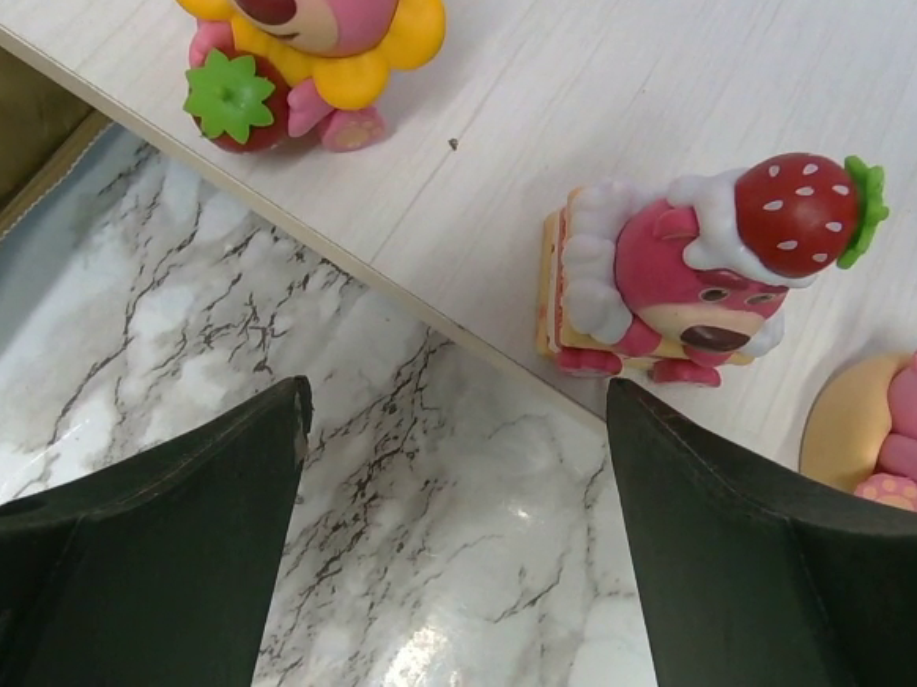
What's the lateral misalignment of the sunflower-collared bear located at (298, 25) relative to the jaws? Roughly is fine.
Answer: Left 1 inch.
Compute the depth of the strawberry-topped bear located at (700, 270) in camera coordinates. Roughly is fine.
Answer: ~4 inches.
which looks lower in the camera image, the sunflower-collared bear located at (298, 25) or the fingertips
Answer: In the camera image, the fingertips appear lower than the sunflower-collared bear located at (298, 25).
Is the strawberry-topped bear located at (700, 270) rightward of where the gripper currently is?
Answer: Yes.
